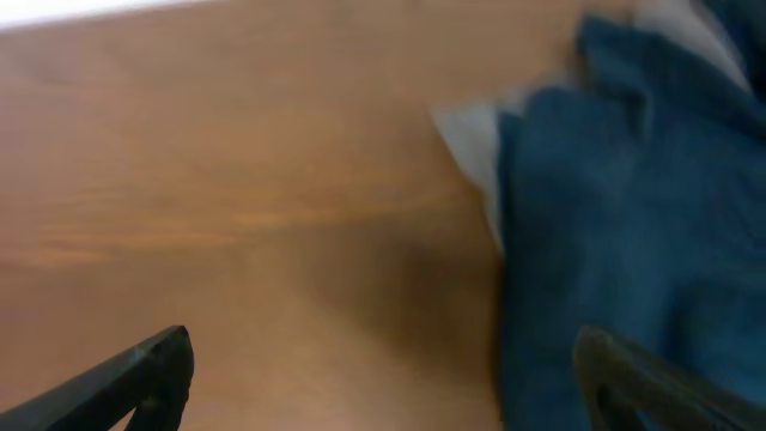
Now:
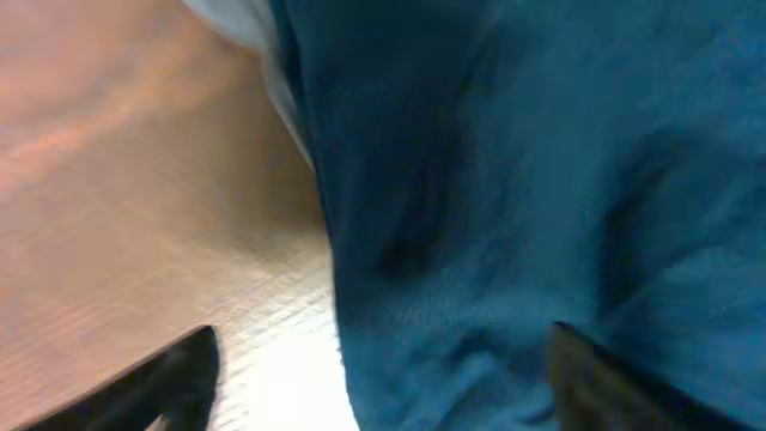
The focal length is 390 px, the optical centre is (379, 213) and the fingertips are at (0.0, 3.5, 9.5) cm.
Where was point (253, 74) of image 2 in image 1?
[474, 208]
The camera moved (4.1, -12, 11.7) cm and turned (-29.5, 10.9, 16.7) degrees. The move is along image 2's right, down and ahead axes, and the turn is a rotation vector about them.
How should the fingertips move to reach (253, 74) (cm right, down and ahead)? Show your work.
Same point in image 1: (474, 208)
Lens distortion: small
With the camera's turn undone = (474, 208) rotated by (29.5, -10.9, -16.7) degrees = (368, -30)
Shift in x = 368 - 253 = 115 px
Pixels from centre = 368 - 379 = -11 px
Depth = (focal length * move right - pixels from centre * move ahead) / shift = (390 * 4.1 - (-11) * 11.7) / 115 = (1599 - (-128.7)) / 115 = 1727.7 / 115 = 15.0 cm
Right of the camera = (x - centre x) * depth / focal length = (253 - 379) * 15.0 / 390 = -4.8 cm
Down from the camera = (y - centre y) * depth / focal length = (74 - 213) * 15.0 / 390 = -5.3 cm
Offset = (right, down, depth) - fingertips = (-4.8, -5.3, 15.0) - (0.0, 3.5, 9.5) = (-4.8, -8.8, 5.5) cm
Would the fingertips close on that exact spot? no
